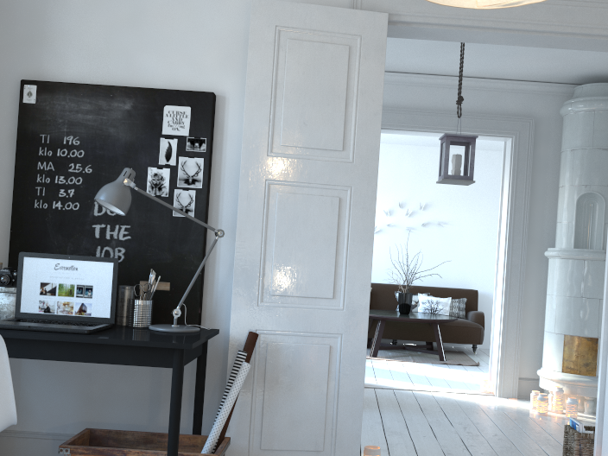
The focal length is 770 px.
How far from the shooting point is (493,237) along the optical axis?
35.1 ft

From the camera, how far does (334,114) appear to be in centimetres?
373

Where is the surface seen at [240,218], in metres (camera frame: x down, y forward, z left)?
(-0.04, 3.66, 0.30)

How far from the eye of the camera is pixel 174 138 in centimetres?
382

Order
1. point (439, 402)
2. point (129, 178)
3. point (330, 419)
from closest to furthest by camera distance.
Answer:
point (129, 178), point (330, 419), point (439, 402)

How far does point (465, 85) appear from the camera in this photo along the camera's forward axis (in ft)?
22.2

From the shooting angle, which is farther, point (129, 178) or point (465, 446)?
point (465, 446)

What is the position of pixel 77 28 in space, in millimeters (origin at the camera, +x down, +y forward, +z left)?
(-991, 3923, 1122)

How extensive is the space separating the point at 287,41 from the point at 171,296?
1358mm

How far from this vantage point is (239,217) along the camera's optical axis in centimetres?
366

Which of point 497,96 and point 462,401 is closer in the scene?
point 462,401

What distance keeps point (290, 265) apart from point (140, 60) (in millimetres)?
1276

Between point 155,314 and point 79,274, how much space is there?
0.46 metres

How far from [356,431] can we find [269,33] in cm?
196

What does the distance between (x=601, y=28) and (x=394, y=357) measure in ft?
19.4

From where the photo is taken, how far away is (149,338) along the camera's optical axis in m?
3.17

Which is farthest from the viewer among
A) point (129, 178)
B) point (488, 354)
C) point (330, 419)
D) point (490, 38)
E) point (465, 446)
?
point (488, 354)

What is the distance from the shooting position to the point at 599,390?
397cm

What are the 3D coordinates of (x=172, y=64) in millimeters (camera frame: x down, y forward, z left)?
(-812, 3890, 652)

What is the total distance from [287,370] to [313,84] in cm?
138

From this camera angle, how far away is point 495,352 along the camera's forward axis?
682 centimetres

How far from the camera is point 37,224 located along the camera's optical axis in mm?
3833

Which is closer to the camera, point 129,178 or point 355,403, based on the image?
point 129,178
